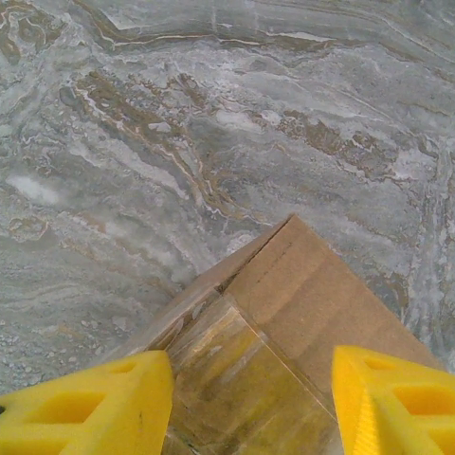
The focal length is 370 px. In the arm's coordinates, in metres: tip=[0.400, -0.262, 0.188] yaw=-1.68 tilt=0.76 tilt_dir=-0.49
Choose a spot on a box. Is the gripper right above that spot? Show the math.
Box: pixel (249, 336)
Going straight down, the gripper lands at: (242, 366)
Offset right in the picture ≈ 0.002 m
Offset up in the picture ≈ 0.007 m
Picture right, in the arm's axes = (cos(yaw), sin(yaw)) = (cos(-1.68), sin(-1.68)) = (-0.109, -0.994)
Picture up, in the arm's axes = (-sin(yaw), cos(yaw)) = (0.994, -0.109)
Move = offset right · picture right + offset up · picture up = 0.002 · (-0.109, -0.994) + 0.007 · (0.994, -0.109) = (0.007, -0.003) m
New position = tip + move = (0.400, -0.262) + (0.007, -0.003) = (0.407, -0.265) m
Distance to move = √(0.007² + (-0.003)²) = 0.008 m
Lined up (within 0.02 m)? 0.008 < 0.02, so yes
